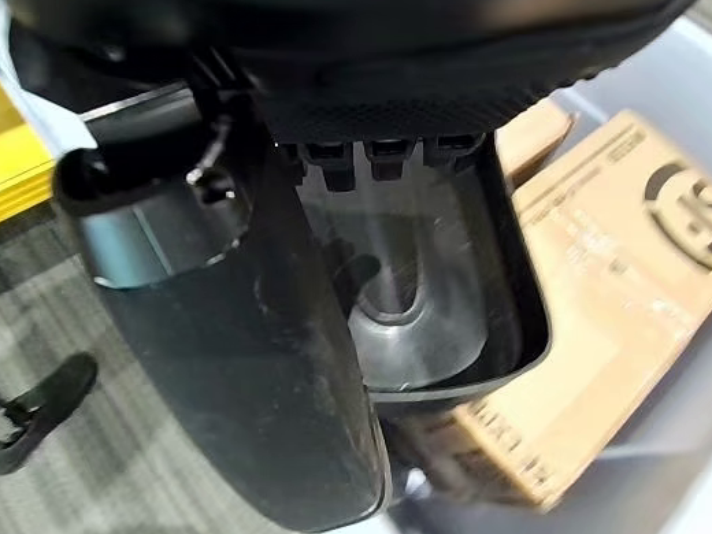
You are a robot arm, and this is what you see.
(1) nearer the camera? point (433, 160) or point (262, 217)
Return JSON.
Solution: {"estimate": "point (262, 217)"}
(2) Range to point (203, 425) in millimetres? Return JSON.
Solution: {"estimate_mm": 68}
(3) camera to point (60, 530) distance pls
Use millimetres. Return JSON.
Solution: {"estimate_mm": 520}
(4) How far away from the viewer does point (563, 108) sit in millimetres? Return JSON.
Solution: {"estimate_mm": 400}
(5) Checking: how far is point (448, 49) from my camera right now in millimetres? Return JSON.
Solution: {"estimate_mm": 52}
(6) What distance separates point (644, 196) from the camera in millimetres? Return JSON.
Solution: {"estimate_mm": 306}
